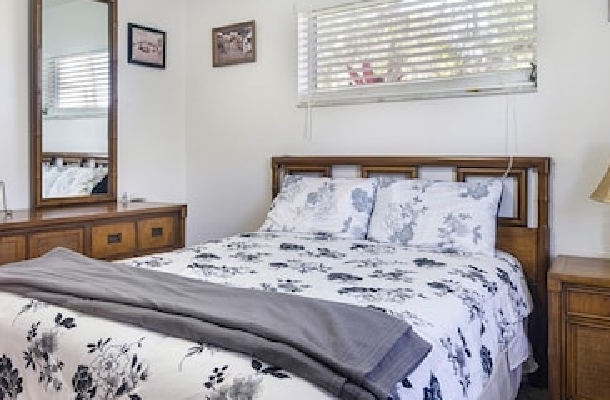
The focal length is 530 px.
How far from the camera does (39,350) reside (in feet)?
4.66

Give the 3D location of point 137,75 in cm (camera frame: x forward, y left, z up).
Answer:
(355, 118, 87)

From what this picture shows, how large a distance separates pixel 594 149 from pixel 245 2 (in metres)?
2.34

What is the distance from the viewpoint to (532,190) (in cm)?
274

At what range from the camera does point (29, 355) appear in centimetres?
144

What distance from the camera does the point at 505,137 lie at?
2811 millimetres

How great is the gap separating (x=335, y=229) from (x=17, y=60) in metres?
2.01

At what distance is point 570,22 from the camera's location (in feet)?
8.66

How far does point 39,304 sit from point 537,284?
7.37ft

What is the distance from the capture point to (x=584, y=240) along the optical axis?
266cm

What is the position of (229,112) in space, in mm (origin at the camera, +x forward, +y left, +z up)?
(3753, 558, 637)

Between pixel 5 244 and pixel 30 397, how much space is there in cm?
113

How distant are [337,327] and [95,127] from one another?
8.28 feet

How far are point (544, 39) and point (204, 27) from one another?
7.53 feet

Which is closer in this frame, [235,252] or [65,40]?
[235,252]

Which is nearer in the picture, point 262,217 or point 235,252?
point 235,252

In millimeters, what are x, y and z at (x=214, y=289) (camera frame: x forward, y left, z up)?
(1569, 277, -267)

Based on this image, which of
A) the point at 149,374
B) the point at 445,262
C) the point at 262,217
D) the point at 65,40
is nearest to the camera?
the point at 149,374

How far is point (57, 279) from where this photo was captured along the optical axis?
159 centimetres

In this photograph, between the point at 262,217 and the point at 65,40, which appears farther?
the point at 262,217

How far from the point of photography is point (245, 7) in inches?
143

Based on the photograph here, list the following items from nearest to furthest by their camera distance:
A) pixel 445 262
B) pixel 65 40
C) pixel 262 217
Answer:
pixel 445 262, pixel 65 40, pixel 262 217

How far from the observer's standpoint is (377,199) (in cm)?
283
